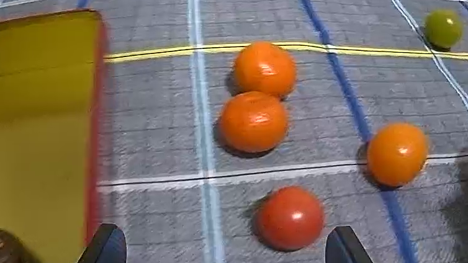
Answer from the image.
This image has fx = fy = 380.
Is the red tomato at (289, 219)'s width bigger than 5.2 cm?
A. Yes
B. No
B.
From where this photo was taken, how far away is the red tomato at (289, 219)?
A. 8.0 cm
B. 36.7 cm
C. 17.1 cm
C.
